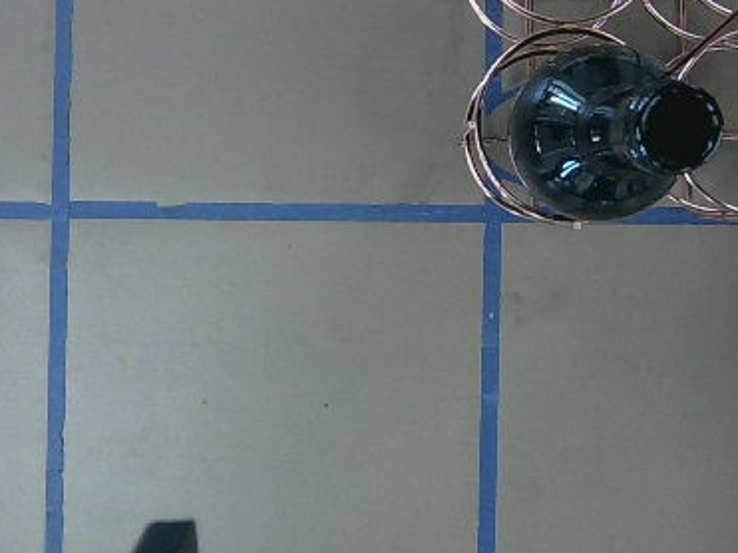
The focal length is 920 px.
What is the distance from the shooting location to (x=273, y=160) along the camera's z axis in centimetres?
52.1

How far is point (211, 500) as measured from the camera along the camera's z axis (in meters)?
0.540

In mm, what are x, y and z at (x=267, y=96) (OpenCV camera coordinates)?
(-58, -102, 518)

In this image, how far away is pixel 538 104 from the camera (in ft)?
1.169

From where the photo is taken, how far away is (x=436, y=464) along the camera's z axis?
1.748 feet

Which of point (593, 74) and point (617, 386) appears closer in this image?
point (593, 74)

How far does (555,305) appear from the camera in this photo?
0.522 meters

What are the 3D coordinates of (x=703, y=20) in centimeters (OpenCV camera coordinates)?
(19.0, -14.5, 50.5)

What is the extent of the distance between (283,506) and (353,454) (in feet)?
0.161

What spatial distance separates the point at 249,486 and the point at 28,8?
0.979 ft

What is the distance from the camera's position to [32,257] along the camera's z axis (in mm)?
531

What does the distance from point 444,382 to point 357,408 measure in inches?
2.04

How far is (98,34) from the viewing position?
0.518 metres

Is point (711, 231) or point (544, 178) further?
point (711, 231)

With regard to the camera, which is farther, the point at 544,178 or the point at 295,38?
the point at 295,38

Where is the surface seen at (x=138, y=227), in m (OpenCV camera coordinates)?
(-0.131, -0.028, 0.527)

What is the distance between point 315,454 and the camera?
1.756ft

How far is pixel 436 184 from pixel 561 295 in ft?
0.313

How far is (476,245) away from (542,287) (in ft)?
0.145

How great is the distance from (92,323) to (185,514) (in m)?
0.121

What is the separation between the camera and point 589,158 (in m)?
0.337
